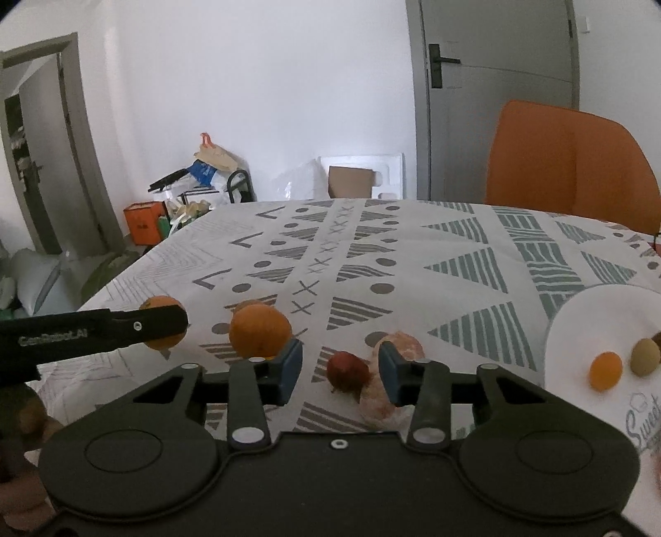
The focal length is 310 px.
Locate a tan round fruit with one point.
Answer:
(645, 356)

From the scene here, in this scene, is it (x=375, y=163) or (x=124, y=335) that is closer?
(x=124, y=335)

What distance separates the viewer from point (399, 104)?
1.350 m

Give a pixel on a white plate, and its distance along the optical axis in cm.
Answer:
[595, 314], 15.9 cm

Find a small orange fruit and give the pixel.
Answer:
(605, 370)

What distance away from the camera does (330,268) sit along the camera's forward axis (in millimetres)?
282

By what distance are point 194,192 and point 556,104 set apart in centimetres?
210.4

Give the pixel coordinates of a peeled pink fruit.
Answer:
(386, 386)

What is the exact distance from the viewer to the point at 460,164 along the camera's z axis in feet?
4.651

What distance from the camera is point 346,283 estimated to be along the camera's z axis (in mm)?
257

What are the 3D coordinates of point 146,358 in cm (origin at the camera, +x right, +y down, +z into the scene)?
(-15.8, 7.0, 21.1)

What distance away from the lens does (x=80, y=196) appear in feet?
6.317

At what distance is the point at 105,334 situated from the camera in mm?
106

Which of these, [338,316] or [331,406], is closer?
[331,406]

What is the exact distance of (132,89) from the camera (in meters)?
1.592

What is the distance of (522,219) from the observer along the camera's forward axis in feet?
1.129

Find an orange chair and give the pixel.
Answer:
(572, 163)

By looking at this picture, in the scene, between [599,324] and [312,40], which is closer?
[599,324]

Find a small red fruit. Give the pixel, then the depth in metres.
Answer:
(348,371), 0.174 metres

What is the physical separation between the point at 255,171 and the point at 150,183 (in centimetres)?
98.8

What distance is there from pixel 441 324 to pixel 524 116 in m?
0.557

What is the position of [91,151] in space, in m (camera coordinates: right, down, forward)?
(-1.988, -0.974, 1.732)

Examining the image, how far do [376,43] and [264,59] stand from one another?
0.616 meters
